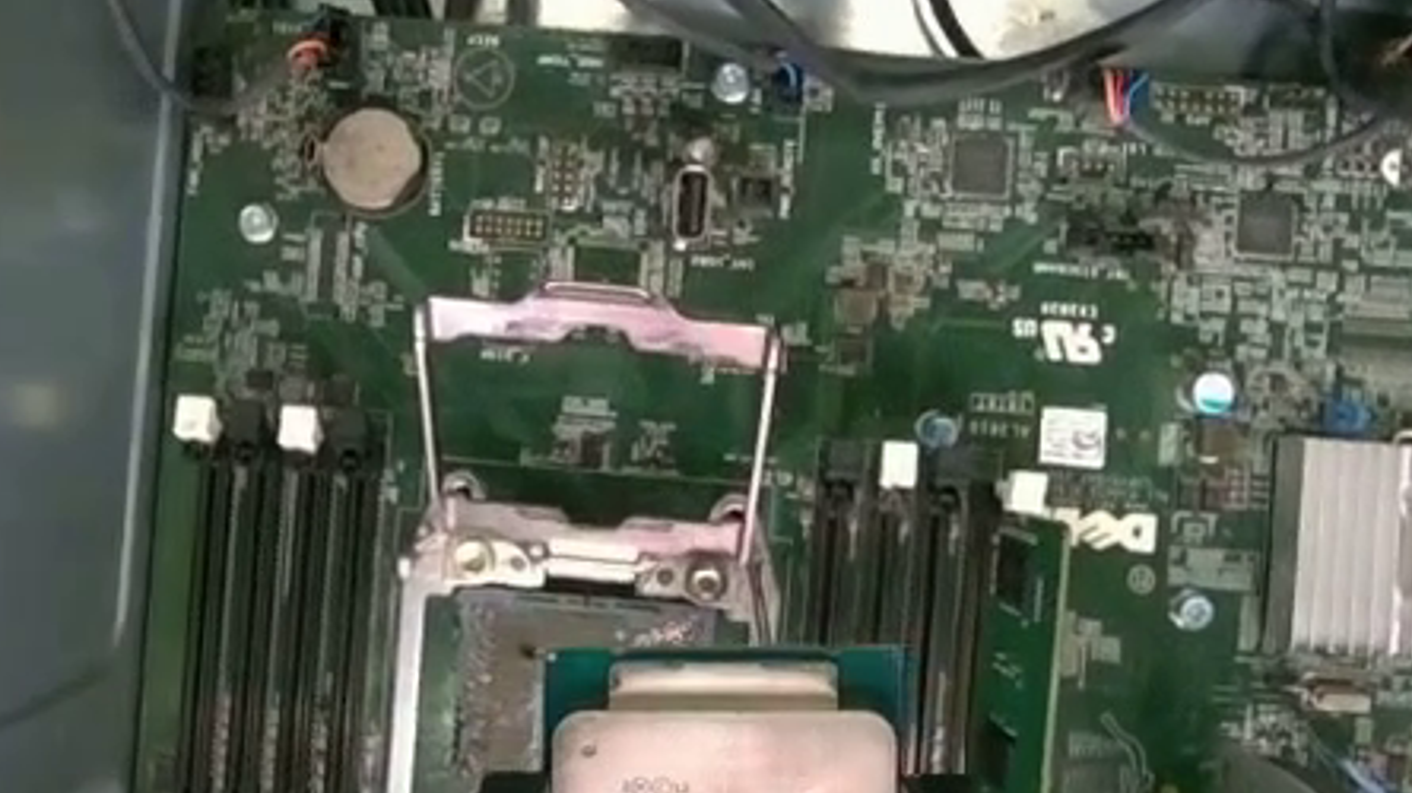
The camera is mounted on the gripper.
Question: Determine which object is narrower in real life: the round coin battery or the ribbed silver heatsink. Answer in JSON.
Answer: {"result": "round coin battery"}

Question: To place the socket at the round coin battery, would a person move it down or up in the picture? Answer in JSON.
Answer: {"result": "up"}

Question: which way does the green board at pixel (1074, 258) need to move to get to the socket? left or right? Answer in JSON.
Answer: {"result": "left"}

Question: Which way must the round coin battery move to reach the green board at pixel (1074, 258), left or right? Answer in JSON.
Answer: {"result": "right"}

